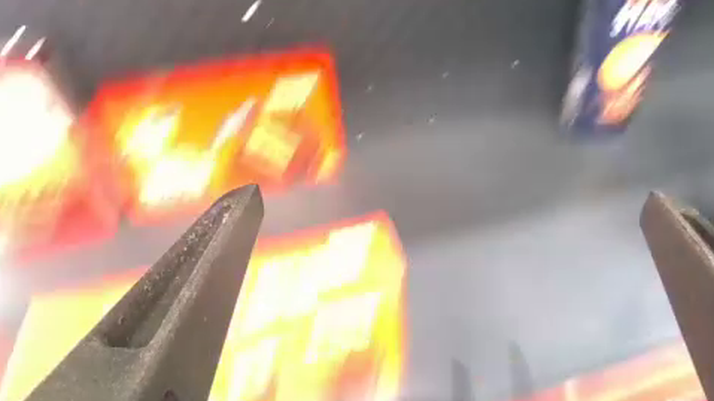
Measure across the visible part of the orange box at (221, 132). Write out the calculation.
Physical size ≈ 17.2 cm
Endpoints: (116, 153), (340, 109)
Apparent size = √((340 − 116)² + (153 − 109)²) = 228 px
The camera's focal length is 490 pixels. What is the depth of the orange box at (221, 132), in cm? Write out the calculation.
Depth = focal length × physical size ÷ apparent size = 490 × 17.2 ÷ 228 = 37.0 cm
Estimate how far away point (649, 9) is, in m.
0.370
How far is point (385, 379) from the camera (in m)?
0.302
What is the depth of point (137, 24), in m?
0.348
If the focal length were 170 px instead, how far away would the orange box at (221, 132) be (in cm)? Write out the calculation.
Depth = focal length × physical size ÷ apparent size = 170 × 17.2 ÷ 228 = 12.8 cm
